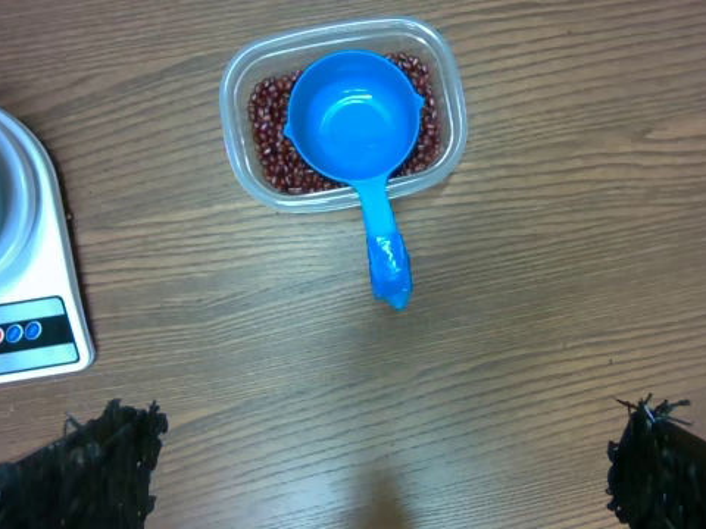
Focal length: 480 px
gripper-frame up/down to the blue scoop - 3.1 centimetres up
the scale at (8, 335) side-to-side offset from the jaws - 29.7 centimetres left
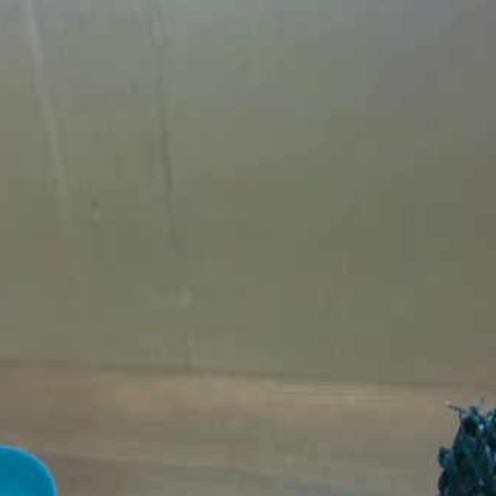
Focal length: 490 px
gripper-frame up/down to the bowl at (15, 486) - 26.5 centimetres down
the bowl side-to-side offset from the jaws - 17.2 centimetres left
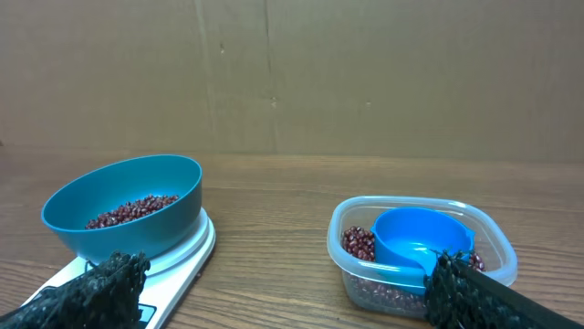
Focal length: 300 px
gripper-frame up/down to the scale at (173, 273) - 17.0 centimetres down
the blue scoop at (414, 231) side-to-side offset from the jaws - 13.4 centimetres right
